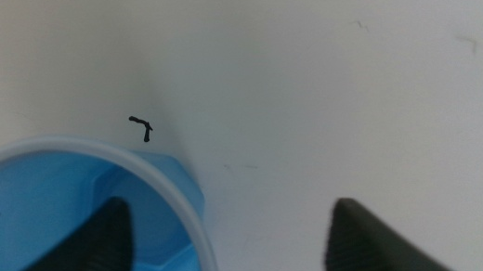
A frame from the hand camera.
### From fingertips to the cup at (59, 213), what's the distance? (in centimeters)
Roughly 7.5 centimeters.

